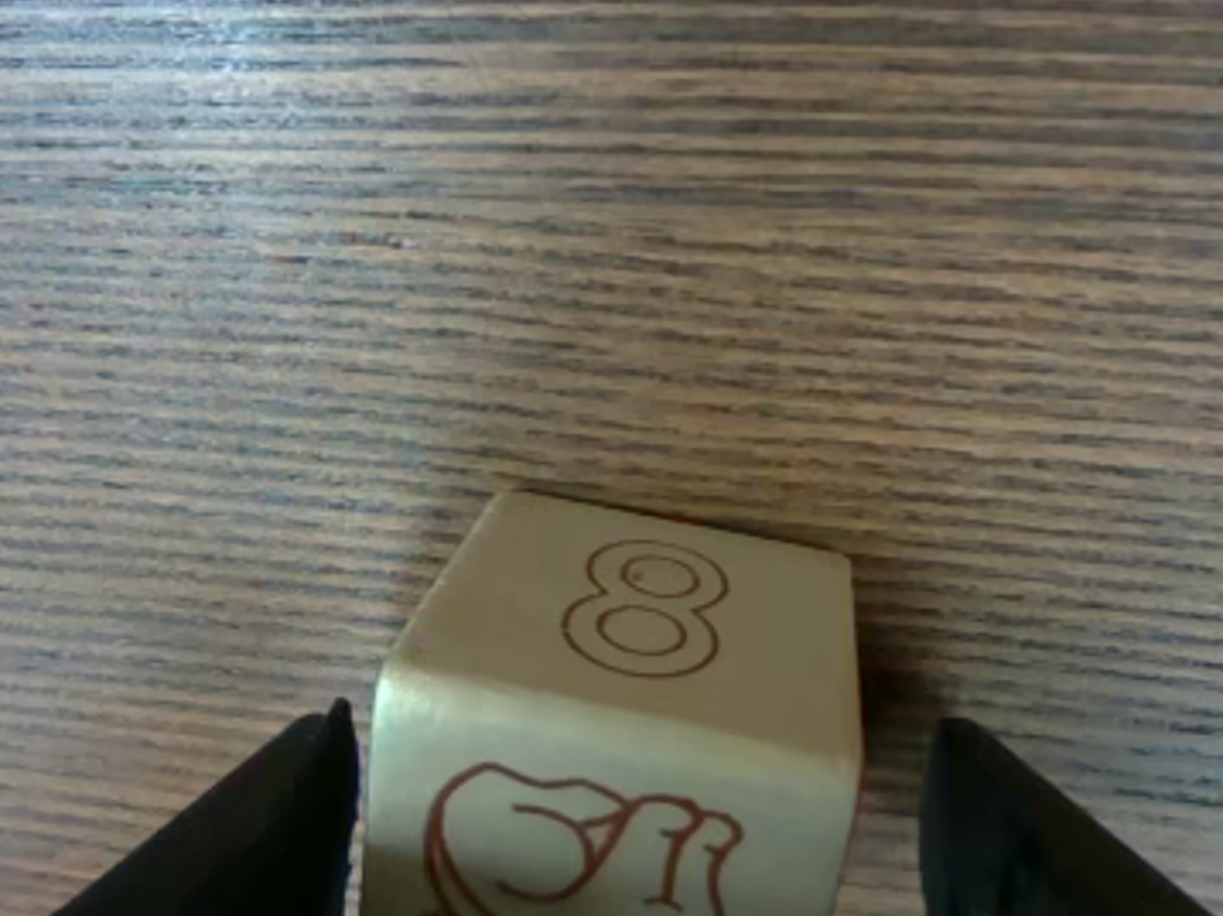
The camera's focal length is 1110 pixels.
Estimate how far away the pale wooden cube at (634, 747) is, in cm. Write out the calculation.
Actual size ≈ 3.1 cm
Edges: (375, 732), (859, 760)
Size in pixels = √((859 − 375)² + (760 − 732)²) = 485 px
Distance = focal length × actual size / size in pixels = 1110 × 3.1 / 485 = 7.1 cm
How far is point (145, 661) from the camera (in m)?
0.11
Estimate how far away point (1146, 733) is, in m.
0.09
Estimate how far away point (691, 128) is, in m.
0.09
